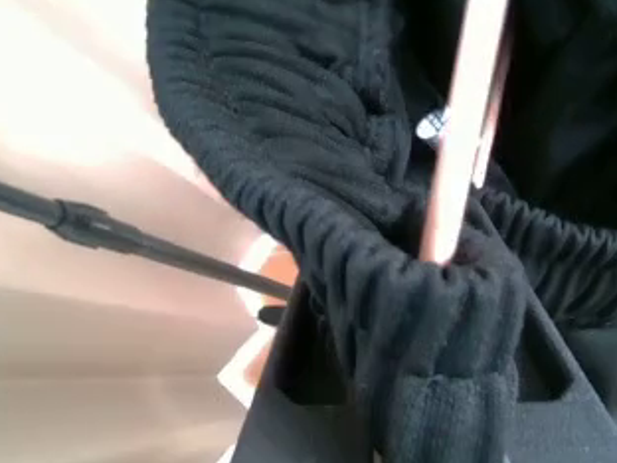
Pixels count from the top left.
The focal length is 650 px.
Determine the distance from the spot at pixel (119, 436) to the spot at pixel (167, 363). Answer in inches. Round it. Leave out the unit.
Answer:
7
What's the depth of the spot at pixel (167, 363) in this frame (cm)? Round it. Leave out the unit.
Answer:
108
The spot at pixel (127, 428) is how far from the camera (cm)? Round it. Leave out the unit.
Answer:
93
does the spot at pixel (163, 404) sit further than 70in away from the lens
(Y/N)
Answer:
N
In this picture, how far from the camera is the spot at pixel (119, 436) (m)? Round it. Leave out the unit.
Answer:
0.91
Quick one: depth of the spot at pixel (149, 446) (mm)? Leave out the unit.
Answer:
961
